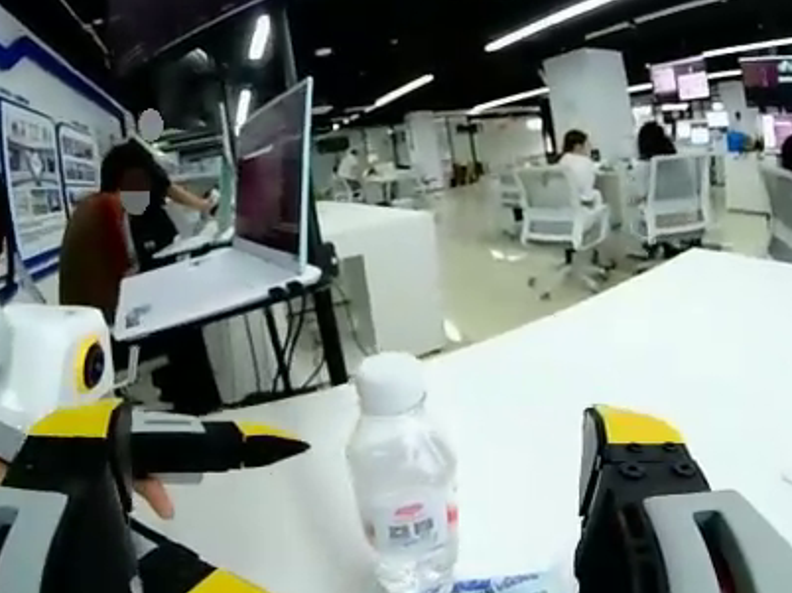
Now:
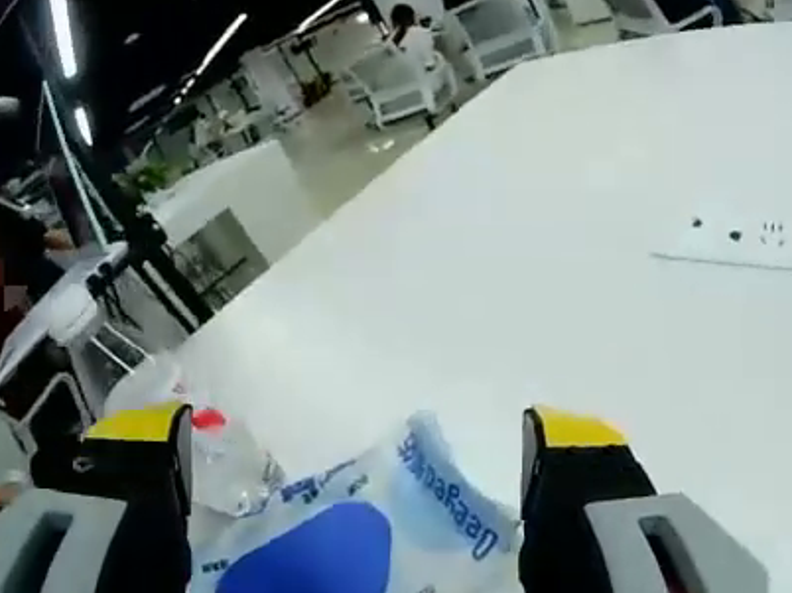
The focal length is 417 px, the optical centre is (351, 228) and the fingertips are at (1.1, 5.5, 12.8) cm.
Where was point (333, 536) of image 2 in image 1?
out of view
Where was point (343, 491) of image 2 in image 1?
out of view
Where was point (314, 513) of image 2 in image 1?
out of view
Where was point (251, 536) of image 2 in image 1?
out of view
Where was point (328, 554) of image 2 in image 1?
out of view
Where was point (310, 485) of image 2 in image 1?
[486, 586]
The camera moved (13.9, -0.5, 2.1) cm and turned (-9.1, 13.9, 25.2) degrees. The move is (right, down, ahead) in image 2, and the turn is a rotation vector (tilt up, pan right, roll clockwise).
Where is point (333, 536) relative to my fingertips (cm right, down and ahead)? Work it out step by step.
Same point in image 1: out of view, so can't triangulate
Estimated depth ≈ 16.8 cm
Right of the camera ≈ -0.9 cm
Down from the camera ≈ 15.6 cm
From the fingertips = (right, down, depth) - fingertips = (-0.9, 15.6, 16.8) - (1.1, 5.5, 12.8) = (-2.0, 10.1, 4.0) cm
Between the fingers? no
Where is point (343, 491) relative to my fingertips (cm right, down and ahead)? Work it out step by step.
Same point in image 1: out of view, so can't triangulate
Estimated depth ≈ 19.5 cm
Right of the camera ≈ -0.4 cm
Down from the camera ≈ 14.4 cm
From the fingertips = (right, down, depth) - fingertips = (-0.4, 14.4, 19.5) - (1.1, 5.5, 12.8) = (-1.5, 8.9, 6.7) cm
Between the fingers? no
